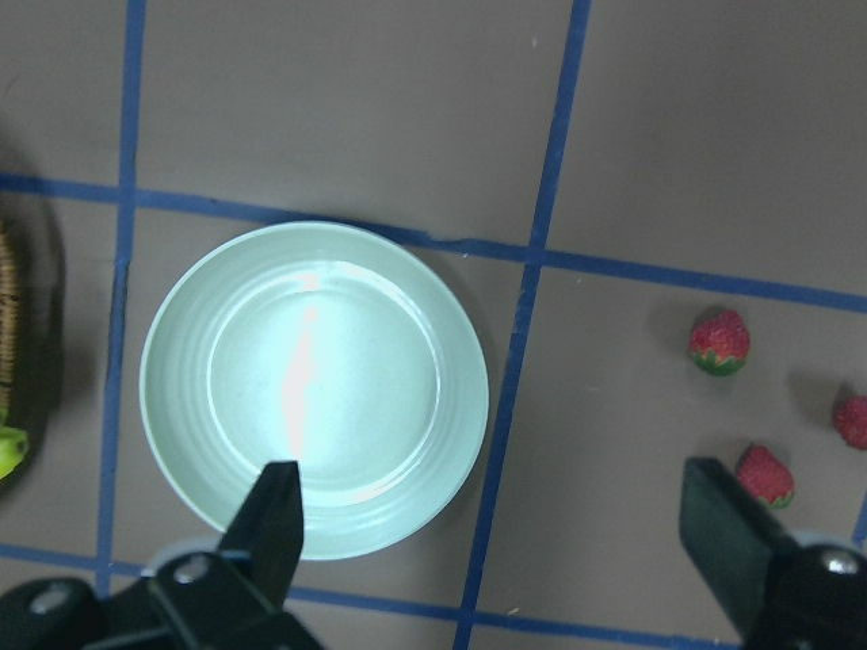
From the jaws, how far left or right is the strawberry @ (760, 473)? right: 0.171 meters
Is the gap between the fingertips and the plate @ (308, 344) smaller than 0.2 meters? no
How far must you still advance to be level with the strawberry @ (760, 473)? 0.205 meters
